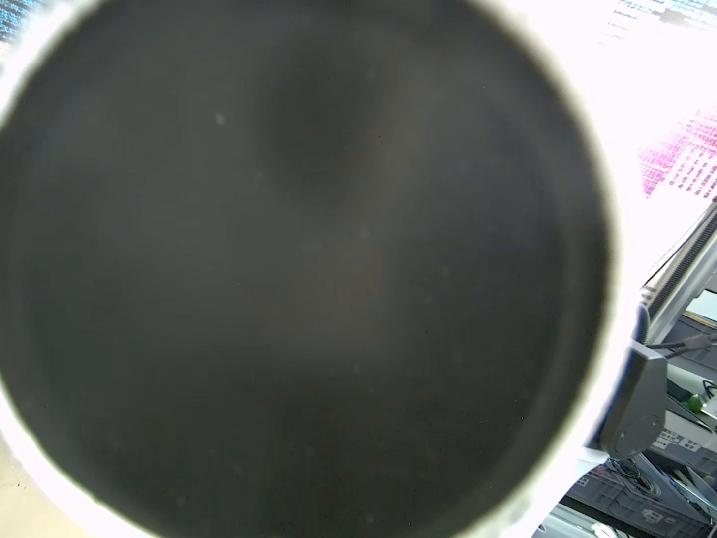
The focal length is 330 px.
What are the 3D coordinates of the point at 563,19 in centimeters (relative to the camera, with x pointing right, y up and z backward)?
(32.1, 37.4, -59.6)

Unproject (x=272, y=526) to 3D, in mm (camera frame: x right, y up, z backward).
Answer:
(-16, -45, -59)

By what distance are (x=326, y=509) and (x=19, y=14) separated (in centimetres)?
60.3

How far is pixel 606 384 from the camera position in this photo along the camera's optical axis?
0.237ft

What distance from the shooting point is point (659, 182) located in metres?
0.665

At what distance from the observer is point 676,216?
0.678m

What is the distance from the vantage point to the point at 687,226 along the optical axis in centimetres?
68.3

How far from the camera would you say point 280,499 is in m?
0.060

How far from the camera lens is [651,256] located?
698 millimetres

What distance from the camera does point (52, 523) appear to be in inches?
14.02

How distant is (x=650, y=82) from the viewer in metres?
0.622

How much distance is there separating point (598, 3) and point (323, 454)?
773 millimetres

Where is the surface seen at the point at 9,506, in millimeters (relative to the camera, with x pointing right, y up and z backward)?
(-439, -282, -346)

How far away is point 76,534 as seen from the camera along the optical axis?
35.9 centimetres
